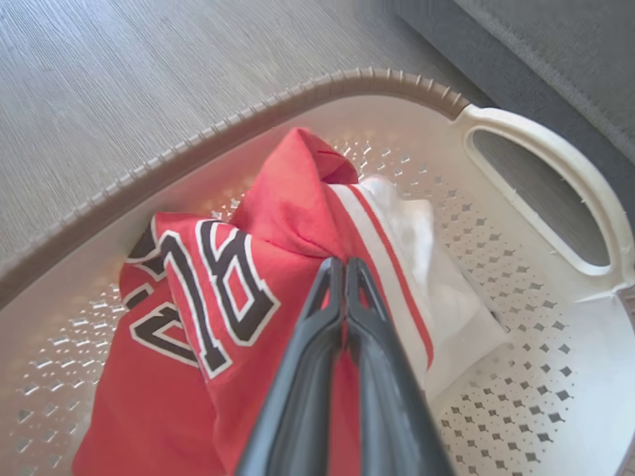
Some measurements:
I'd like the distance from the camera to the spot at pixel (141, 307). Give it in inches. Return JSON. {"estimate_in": 6.4}
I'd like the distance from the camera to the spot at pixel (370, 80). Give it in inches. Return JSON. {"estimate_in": 6.3}
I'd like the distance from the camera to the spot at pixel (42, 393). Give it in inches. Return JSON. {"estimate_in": 6.7}
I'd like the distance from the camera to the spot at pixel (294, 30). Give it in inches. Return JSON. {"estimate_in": 14.3}
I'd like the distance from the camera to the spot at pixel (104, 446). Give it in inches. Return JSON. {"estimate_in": 6.8}
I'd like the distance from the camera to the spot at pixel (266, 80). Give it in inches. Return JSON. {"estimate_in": 13.6}
